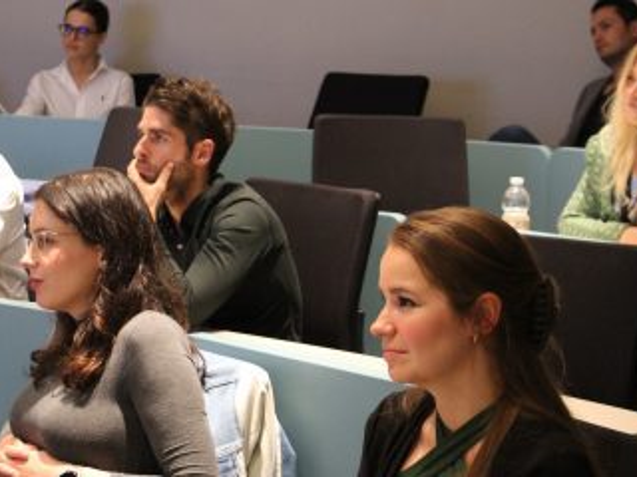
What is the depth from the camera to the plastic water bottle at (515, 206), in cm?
812.6
